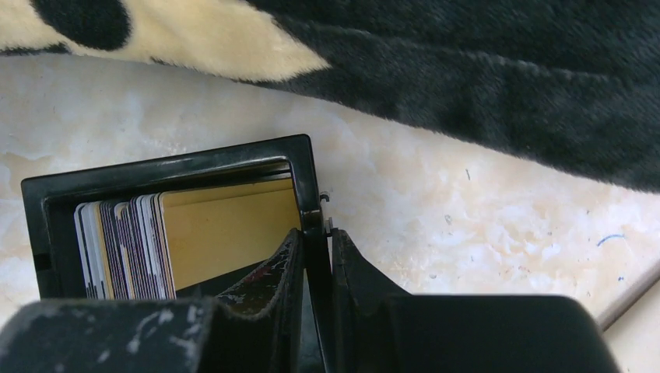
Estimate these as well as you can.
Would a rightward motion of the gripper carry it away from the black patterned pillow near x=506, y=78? Nope
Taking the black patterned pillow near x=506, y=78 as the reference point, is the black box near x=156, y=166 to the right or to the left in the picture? left
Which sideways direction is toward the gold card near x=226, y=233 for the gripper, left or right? left
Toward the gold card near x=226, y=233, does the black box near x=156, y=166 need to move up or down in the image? down
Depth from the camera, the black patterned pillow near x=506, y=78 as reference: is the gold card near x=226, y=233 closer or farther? farther
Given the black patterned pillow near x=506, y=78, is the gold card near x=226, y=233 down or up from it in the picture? down
